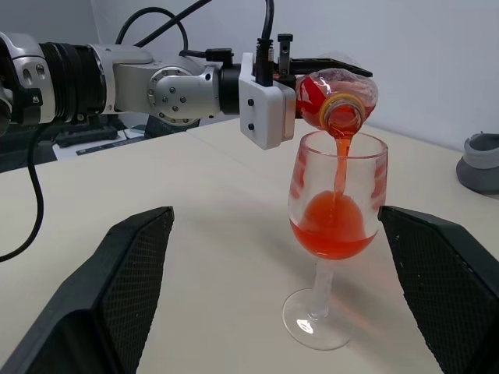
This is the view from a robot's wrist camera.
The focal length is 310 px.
**Jaw opening for the bottle?
A: 13 centimetres B: 6 centimetres**
B

